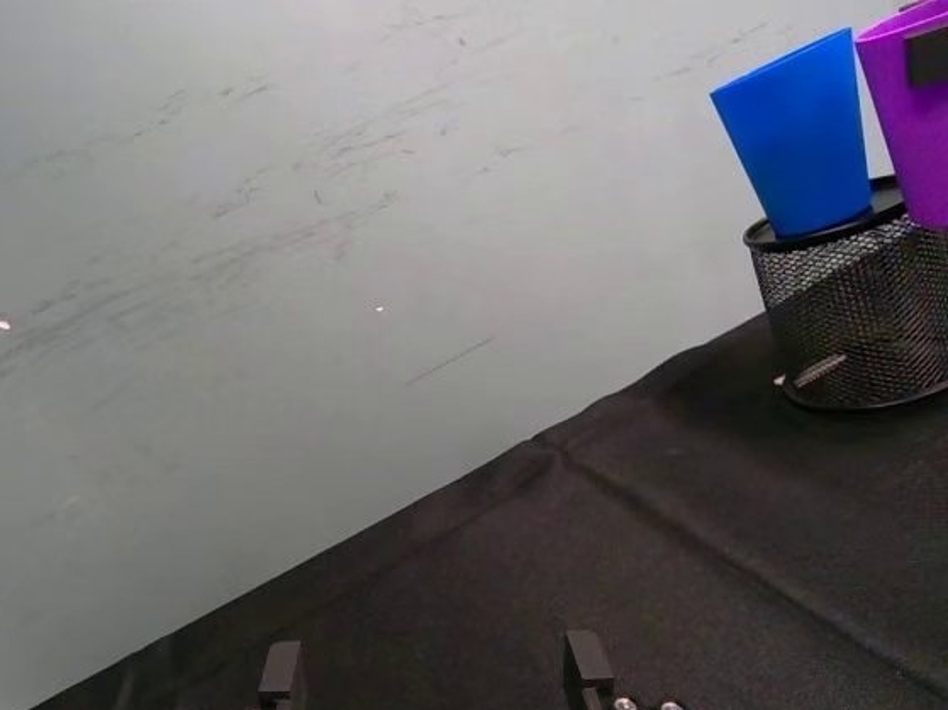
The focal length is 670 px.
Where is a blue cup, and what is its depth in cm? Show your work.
Location: (791, 114)
Edge pixels: (779, 60), (852, 218)
Span in the image = √((852 - 779)² + (218 - 60)²) = 174 px
Physical span ≈ 8.3 cm
Depth = focal length × physical span / span in the image = 670 × 8.3 / 174 = 32.0 cm
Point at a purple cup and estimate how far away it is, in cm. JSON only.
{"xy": [911, 100], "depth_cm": 26.8}
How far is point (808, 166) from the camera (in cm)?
30.3
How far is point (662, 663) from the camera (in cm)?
26.7
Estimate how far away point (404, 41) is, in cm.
63.5
